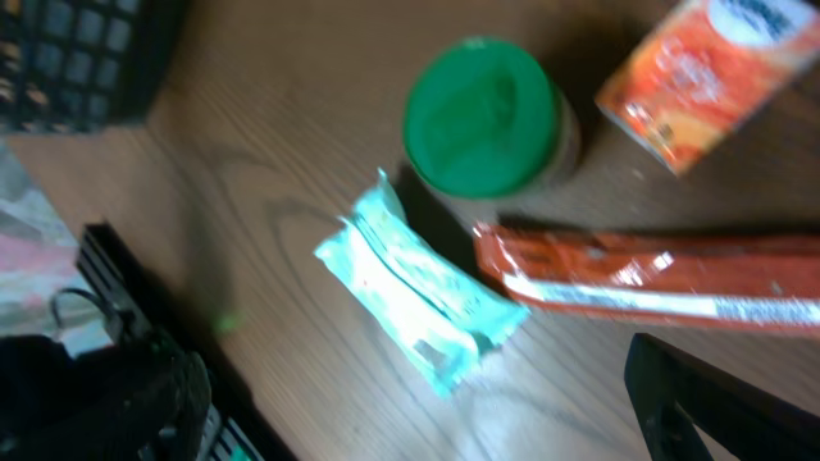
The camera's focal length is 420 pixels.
Operator: Of the statements the packet at (442, 315) is nearer or the green cap at (482, 114) is nearer, regarding closeness to the lens, which one is an error?
Robot: the packet is nearer
Operator: Suppose the image is a map with north at the bottom. Is the green cap at (482, 114) north of the packet at (442, 315)?
Robot: no
Operator: If you crop this photo from the bottom edge upward, is the packet at (442, 315) the last of the two to be cut away, compared with the green cap at (482, 114)?
Robot: no
